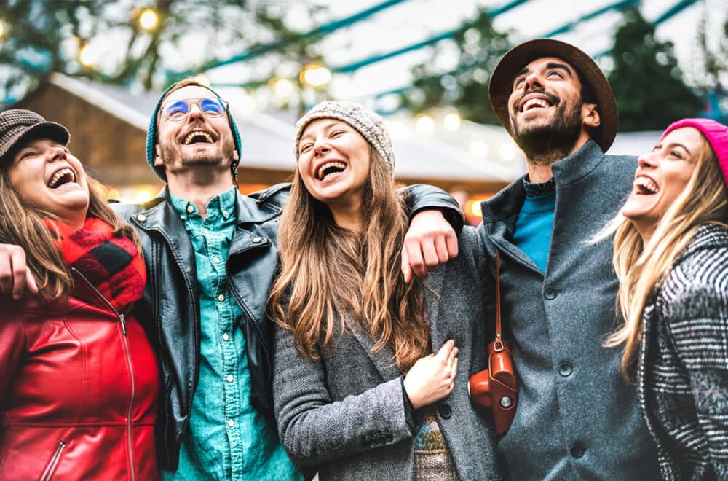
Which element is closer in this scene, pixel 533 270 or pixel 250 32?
pixel 533 270

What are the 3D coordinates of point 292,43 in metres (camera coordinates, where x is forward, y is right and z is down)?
(11.67, -1.31, -3.60)

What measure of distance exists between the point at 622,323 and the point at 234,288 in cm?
150

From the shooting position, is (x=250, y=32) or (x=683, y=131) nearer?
(x=683, y=131)

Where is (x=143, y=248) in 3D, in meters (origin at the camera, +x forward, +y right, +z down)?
(2.71, -0.94, 0.04)

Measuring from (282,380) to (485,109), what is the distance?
59.8 feet

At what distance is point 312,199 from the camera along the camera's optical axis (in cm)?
288

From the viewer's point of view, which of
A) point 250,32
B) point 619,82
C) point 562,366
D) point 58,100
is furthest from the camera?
point 619,82

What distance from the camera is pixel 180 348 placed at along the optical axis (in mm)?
2549

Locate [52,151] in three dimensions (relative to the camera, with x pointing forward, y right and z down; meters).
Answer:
(2.57, -1.25, -0.36)

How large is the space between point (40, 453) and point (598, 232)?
2186 mm

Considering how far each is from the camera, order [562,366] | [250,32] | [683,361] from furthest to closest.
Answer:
[250,32] > [562,366] > [683,361]

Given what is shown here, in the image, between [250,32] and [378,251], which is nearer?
[378,251]

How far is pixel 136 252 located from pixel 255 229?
0.54m

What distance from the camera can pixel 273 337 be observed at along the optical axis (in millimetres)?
2604

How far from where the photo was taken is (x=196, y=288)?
268cm

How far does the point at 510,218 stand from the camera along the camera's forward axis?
2746 millimetres

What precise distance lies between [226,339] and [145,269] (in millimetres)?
437

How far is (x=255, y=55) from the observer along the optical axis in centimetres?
1224

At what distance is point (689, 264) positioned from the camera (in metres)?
1.95

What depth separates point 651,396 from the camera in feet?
6.72

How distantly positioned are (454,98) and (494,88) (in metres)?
17.6

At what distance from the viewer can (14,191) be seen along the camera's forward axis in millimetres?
2473
